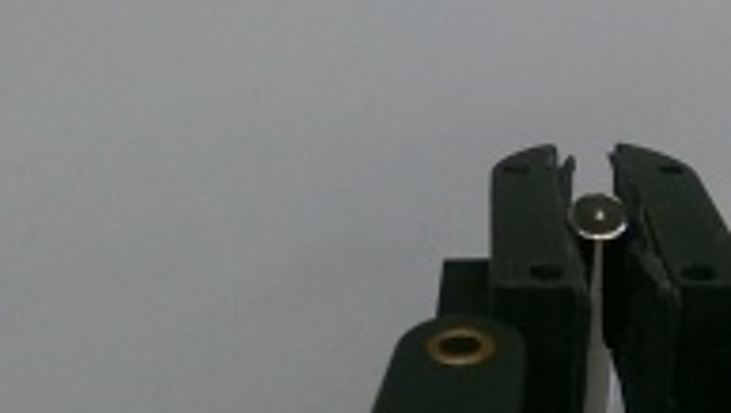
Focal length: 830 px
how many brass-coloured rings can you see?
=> Just one
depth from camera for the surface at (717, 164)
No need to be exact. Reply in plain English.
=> From the viewpoint of this photo, the surface at (717, 164) is 0.16 meters away.
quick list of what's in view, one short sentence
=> A black gripper with a round-headed metal pin between its jaws and a brass-coloured ring beside them, against a plain grey background.
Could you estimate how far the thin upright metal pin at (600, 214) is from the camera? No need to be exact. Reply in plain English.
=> In camera coordinates, the thin upright metal pin at (600, 214) has a depth of 0.09 meters.
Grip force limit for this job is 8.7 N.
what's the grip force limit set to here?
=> The grip force limit is 8.7 N.
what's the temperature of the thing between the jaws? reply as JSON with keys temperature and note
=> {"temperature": null, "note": "can't tell from a photo"}
